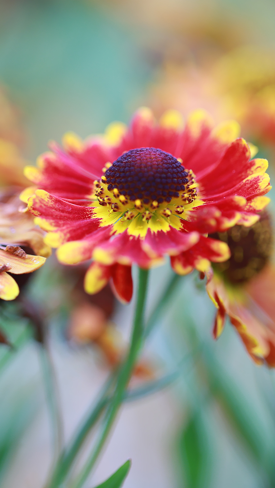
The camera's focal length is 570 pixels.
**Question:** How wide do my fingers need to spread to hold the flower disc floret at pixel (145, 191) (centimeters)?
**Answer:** Probably around 2.0 centimeters.

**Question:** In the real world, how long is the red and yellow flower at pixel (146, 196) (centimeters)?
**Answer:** 4.7 centimeters or so.

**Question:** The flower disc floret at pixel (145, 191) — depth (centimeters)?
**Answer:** Looks like 11.3 centimeters.

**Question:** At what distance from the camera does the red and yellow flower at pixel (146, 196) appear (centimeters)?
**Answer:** Looks like 11.3 centimeters.

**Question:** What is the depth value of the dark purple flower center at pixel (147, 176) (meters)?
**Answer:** 0.114 meters or so.

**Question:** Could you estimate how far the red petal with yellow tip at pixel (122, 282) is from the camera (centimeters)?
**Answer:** About 10.2 centimeters from the camera.

